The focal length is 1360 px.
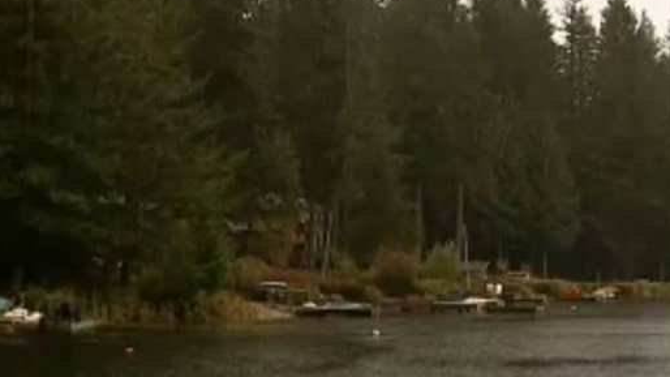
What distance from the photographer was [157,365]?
123ft

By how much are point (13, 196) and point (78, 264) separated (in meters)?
4.54

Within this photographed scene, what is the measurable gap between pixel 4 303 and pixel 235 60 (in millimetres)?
28141

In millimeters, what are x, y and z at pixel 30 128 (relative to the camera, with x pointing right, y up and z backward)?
(-11973, 2357, -54867)

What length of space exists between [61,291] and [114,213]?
381cm

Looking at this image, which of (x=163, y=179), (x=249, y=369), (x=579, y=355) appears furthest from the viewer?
(x=163, y=179)

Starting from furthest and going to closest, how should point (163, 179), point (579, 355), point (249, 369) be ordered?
point (163, 179) → point (579, 355) → point (249, 369)

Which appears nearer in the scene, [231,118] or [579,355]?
[579,355]

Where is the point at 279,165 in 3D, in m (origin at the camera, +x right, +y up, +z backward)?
(-2.92, 1.24, -72.83)

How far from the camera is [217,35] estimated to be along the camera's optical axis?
78.0 metres

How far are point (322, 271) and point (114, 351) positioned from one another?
36.9 m

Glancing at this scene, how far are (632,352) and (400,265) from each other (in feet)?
114

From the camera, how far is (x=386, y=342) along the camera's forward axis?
49453 mm

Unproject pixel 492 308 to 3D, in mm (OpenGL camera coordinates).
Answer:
(9169, -7007, -78717)

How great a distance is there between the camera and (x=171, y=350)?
142ft

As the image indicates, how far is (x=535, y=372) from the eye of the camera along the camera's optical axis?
37.7 metres

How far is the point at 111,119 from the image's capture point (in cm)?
5668

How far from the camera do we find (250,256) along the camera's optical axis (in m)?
78.6

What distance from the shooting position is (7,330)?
164 feet

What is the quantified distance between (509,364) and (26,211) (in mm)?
22523

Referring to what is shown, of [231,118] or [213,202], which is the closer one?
[213,202]

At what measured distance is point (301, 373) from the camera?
35.9m

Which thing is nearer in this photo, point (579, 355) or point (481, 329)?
point (579, 355)
